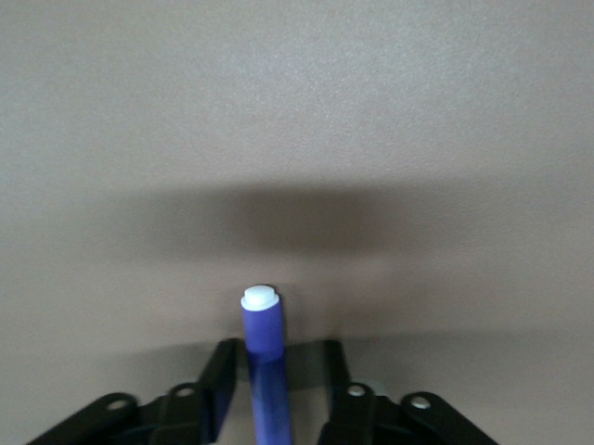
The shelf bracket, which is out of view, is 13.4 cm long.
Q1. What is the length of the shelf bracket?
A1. 13.4 cm

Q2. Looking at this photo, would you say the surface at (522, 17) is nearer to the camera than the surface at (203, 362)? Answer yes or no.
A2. Yes

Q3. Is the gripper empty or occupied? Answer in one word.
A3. Occupied

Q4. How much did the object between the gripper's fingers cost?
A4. The photo can't show what it cost.

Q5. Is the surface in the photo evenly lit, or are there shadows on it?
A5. There are soft, dark shadows across the surface.

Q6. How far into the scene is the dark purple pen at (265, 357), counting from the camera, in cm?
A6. The dark purple pen at (265, 357) sits about 14.4 centimeters away.

